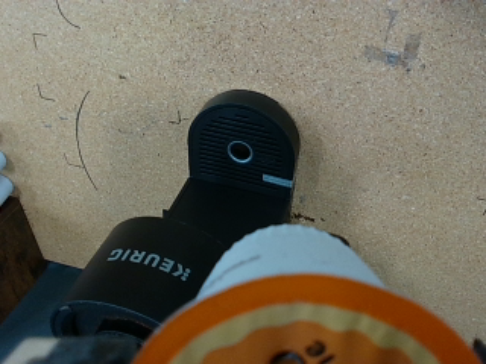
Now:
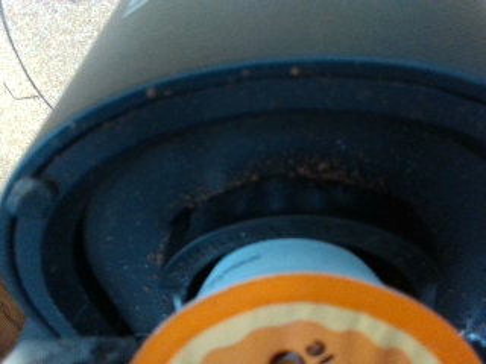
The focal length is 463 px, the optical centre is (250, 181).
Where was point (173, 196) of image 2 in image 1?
[103, 315]
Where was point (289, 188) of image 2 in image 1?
[132, 325]
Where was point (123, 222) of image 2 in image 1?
[87, 316]
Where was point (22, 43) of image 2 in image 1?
[83, 139]
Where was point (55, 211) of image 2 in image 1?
[69, 312]
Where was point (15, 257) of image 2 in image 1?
[54, 317]
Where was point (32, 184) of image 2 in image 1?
[66, 307]
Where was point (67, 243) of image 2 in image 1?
[70, 317]
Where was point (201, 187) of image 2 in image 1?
[110, 316]
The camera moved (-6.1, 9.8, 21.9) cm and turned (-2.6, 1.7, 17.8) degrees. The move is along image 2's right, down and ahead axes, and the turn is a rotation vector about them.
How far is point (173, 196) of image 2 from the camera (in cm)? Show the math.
Same point in image 1: (103, 315)
Lens distortion: small
Without the rotation = (103, 315) rotated by (2.6, -1.7, -17.8) degrees = (135, 334)
Disparity in y = 334 - 196 = 138 px
Pixels from centre = 334 - 181 = 153 px
Depth = (focal length × move down - pixels from centre × move ahead) / disparity = (463 × 9.8 - 153 × 21.9) / 138 = (4537.4 - 3350.7) / 138 = 1186.7 / 138 = 8.6 cm
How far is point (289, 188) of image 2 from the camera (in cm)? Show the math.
Same point in image 1: (132, 325)
Lens distortion: small
Without the rotation = (132, 325) rotated by (2.6, -1.7, -17.8) degrees = (166, 334)
Disparity in y = 334 - 188 = 146 px
Pixels from centre = 334 - 181 = 153 px
Depth = (focal length × move down - pixels from centre × move ahead) / disparity = (463 × 9.8 - 153 × 21.9) / 146 = (4537.4 - 3350.7) / 146 = 1186.7 / 146 = 8.1 cm
